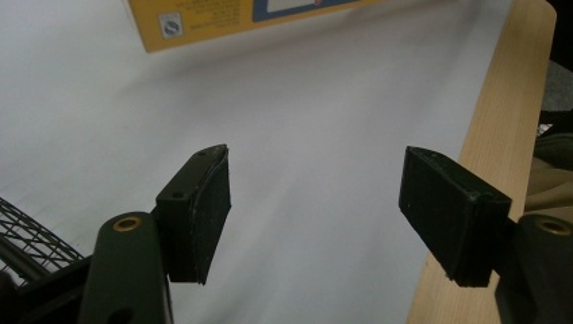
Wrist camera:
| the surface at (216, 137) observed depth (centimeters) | 20.3 |
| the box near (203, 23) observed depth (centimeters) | 20.3 |
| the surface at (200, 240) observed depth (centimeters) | 7.6 |
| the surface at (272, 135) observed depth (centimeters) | 21.1 |
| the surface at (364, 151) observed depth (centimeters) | 21.9 |
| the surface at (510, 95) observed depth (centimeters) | 28.7 |
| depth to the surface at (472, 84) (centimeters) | 26.5 |
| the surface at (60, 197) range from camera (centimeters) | 17.0 |
